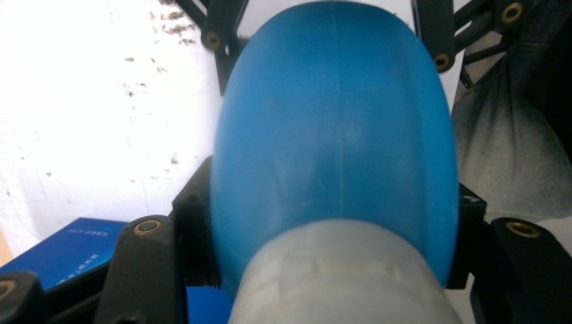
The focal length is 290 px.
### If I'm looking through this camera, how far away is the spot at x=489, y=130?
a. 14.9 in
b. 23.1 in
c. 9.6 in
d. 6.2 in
a

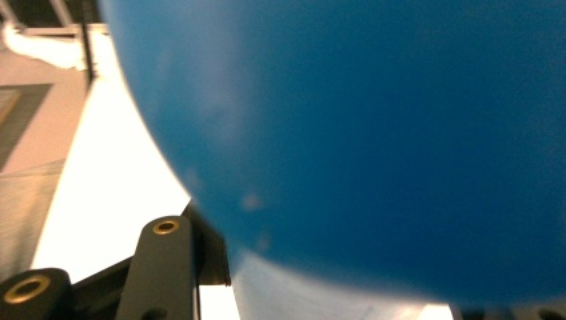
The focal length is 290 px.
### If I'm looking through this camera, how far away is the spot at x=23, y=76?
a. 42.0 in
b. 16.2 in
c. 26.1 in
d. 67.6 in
d

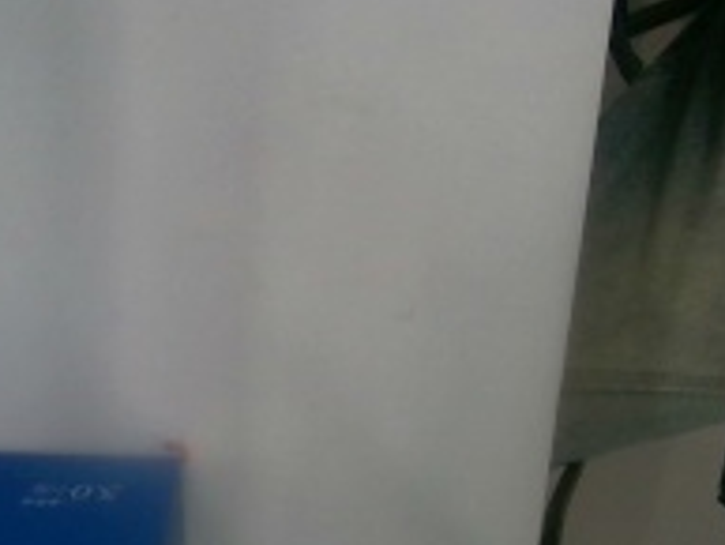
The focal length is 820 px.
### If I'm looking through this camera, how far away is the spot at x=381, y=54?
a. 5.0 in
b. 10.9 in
b

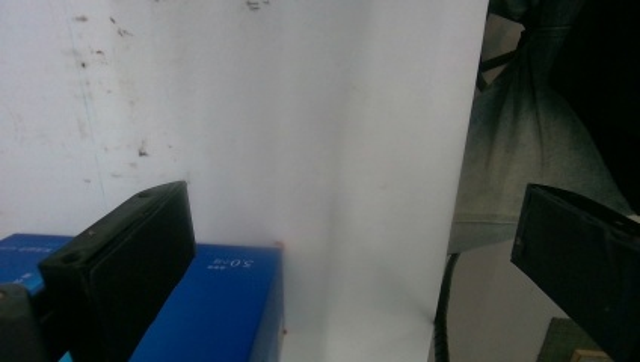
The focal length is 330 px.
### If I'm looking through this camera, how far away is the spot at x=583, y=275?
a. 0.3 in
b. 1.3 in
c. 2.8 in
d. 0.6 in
c

